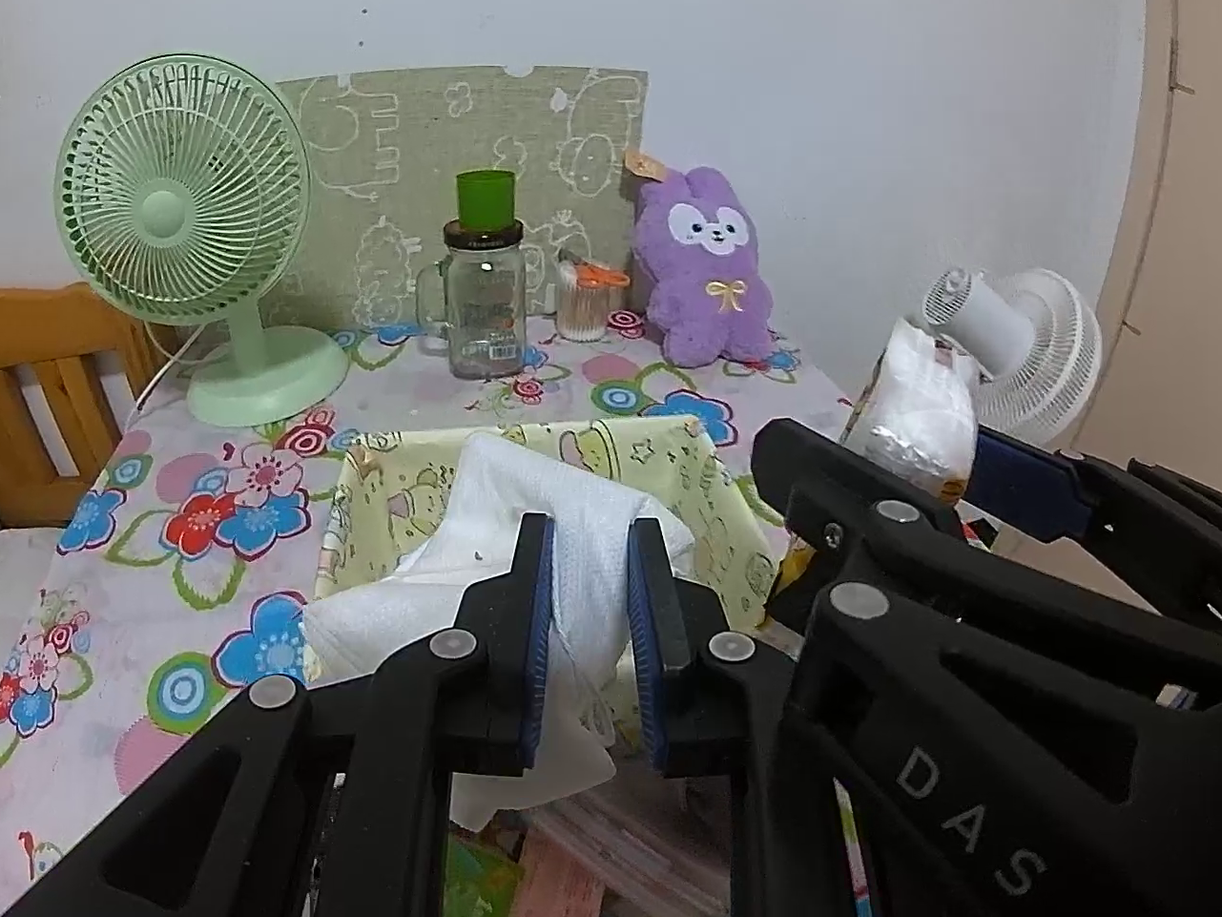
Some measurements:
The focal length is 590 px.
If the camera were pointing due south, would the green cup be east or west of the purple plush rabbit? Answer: east
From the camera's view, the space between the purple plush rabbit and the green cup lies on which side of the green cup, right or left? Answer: right
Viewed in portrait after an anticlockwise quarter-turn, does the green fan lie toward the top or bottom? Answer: bottom
